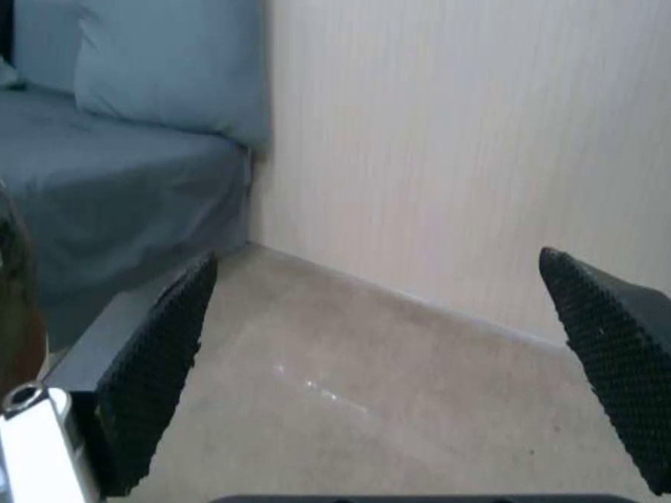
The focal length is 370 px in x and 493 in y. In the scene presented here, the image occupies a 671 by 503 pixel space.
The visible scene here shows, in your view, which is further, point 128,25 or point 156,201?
point 128,25

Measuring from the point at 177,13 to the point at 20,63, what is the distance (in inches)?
31.71

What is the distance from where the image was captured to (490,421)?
2.414 feet

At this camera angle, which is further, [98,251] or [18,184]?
[98,251]

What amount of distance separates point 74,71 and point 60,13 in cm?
13.4

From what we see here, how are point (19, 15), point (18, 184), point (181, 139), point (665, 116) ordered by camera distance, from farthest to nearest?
point (19, 15)
point (181, 139)
point (665, 116)
point (18, 184)

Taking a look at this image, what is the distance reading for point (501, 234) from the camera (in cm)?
95.9

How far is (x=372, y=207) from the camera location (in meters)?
1.09

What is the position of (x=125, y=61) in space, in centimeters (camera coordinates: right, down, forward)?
(-61.5, -41.9, 109.8)

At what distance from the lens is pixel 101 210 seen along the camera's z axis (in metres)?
0.76

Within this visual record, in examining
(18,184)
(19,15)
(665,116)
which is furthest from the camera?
(19,15)

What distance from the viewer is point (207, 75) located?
3.437 ft

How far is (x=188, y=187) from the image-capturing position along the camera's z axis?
0.95 metres

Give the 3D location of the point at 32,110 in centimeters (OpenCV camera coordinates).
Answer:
(-87.4, -30.7, 109.1)

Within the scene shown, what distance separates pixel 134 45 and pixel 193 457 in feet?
3.02

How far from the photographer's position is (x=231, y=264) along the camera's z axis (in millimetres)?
1157

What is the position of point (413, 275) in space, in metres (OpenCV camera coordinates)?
(0.233, 0.054, 1.091)

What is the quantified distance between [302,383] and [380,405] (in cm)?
16.6

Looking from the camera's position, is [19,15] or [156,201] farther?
[19,15]

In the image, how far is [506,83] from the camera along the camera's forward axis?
86.9 centimetres

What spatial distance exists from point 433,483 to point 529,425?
0.26 m

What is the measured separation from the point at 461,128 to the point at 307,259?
571 mm

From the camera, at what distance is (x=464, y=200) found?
976 mm
